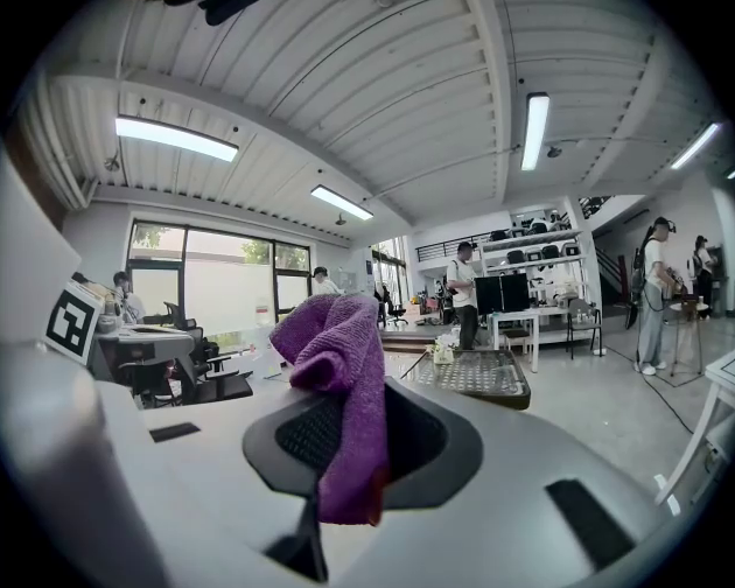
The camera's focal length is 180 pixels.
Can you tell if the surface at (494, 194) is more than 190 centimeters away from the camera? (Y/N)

Y

